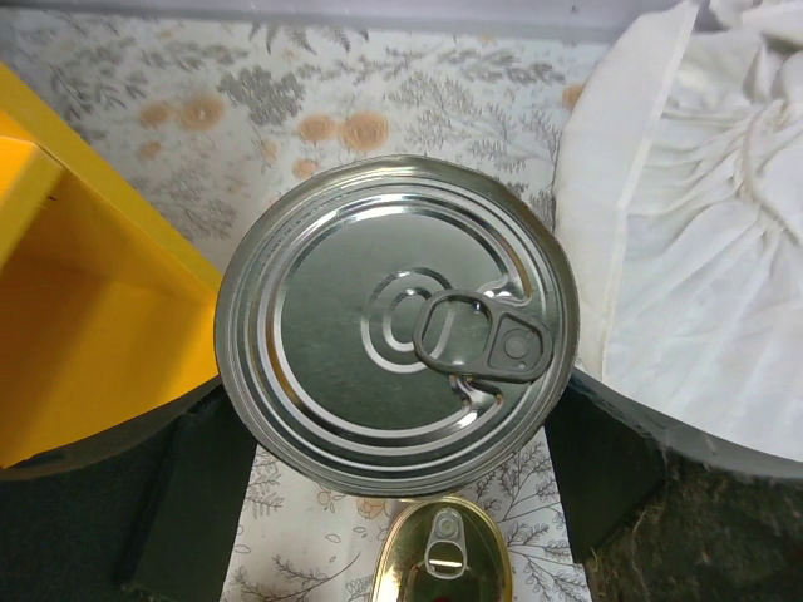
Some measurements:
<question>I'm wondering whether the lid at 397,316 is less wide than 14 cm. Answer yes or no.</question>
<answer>yes</answer>
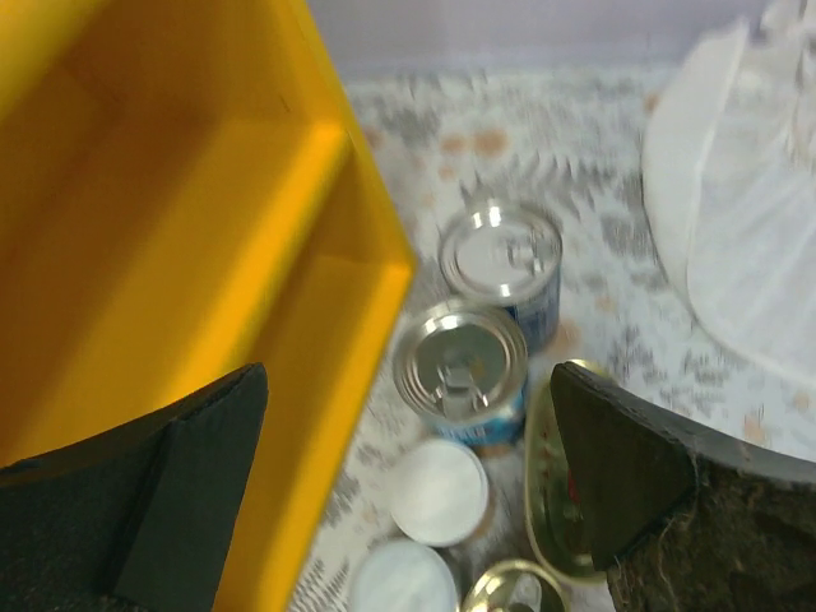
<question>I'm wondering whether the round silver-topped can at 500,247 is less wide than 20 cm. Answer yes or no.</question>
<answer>yes</answer>
